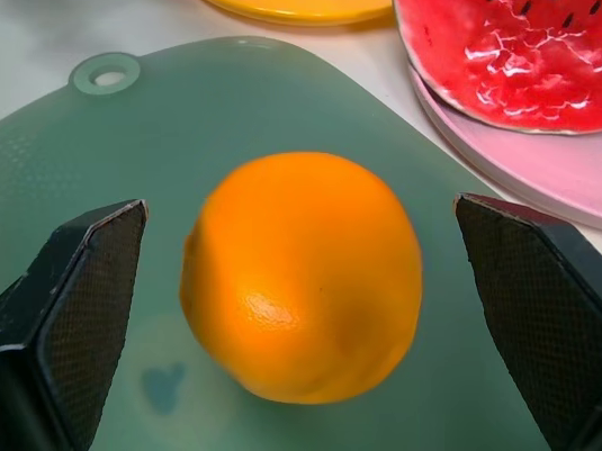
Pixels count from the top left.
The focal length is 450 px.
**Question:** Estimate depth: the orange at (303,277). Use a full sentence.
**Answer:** From the lens, the orange at (303,277) is about 3.9 inches away.

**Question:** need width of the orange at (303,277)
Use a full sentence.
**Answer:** To grasp the orange at (303,277), the gripper must open about 2.4 inches.

